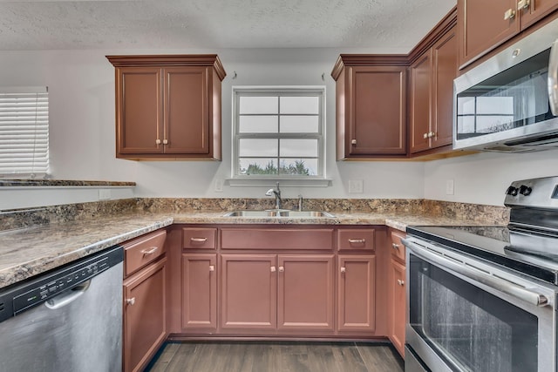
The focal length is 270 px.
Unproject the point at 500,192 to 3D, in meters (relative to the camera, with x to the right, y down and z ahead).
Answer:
(1.39, 0.04, 1.69)

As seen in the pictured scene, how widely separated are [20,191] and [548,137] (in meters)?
2.62

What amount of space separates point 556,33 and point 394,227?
1.18 m

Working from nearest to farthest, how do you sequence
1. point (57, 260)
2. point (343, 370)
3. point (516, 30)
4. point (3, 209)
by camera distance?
point (57, 260) < point (516, 30) < point (3, 209) < point (343, 370)

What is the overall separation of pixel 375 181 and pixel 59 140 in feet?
10.2

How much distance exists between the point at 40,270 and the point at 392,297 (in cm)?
189

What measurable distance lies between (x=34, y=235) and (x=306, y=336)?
1.75m

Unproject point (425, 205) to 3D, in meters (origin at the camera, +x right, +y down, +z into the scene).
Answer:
(1.35, 0.18, 2.47)

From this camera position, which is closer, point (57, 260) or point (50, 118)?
point (57, 260)

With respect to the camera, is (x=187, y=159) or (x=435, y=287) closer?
(x=435, y=287)

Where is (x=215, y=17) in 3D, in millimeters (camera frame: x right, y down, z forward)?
(-507, -1350, 2160)

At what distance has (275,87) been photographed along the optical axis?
2.60 meters

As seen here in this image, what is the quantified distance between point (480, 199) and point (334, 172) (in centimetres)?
115

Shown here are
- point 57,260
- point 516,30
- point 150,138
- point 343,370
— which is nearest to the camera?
point 57,260

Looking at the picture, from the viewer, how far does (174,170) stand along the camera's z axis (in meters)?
2.58

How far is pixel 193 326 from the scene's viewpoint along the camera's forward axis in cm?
194

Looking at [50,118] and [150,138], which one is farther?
[50,118]

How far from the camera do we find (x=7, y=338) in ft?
2.52

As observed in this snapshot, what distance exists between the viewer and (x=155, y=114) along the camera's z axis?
2211mm

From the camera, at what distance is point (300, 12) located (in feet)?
6.86

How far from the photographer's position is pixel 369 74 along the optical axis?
2.19 m

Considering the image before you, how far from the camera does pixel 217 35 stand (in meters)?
2.40

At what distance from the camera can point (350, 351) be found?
1.90 meters
